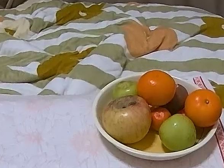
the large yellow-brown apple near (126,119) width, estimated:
2.8 in
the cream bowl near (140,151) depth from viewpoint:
15.0 in
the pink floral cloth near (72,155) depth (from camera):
16.7 in
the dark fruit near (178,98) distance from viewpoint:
17.9 in
